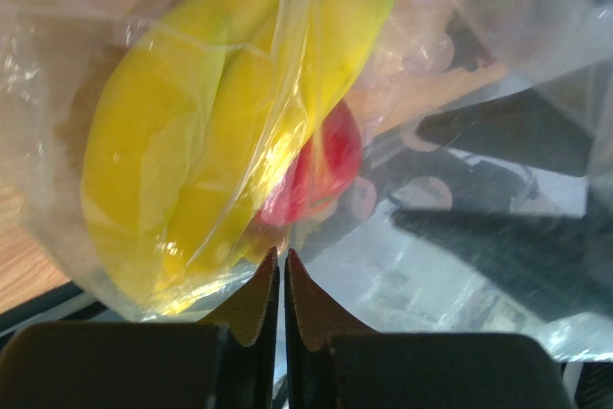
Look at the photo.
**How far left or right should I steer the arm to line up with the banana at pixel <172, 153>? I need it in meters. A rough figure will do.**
0.04 to the left

